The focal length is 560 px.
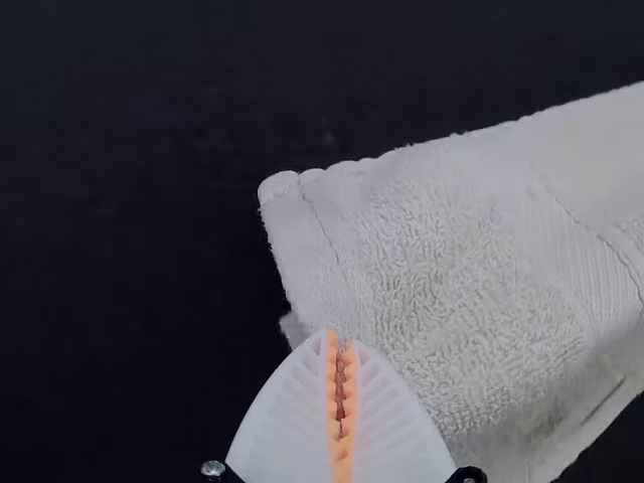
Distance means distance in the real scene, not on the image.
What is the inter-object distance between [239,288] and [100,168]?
7.1 cm

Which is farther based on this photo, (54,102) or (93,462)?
(54,102)

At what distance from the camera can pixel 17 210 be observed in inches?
6.94

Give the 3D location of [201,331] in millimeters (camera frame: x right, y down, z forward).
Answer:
(-45, 25, 168)

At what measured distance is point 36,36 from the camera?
0.666 ft

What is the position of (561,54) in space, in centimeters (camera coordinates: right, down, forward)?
(9.3, -8.5, 21.0)

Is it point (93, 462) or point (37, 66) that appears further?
point (37, 66)

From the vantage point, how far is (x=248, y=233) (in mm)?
178

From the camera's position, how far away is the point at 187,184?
183mm

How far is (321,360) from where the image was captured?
118 millimetres

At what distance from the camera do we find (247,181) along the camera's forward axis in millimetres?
184

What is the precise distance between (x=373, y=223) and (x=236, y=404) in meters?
0.069

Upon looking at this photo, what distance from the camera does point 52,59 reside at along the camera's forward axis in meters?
0.198

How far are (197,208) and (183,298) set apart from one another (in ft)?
0.101

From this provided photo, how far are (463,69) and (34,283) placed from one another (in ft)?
0.593

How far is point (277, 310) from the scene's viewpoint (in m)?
0.171

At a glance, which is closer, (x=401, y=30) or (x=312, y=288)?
(x=312, y=288)

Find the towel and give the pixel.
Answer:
(453, 273)
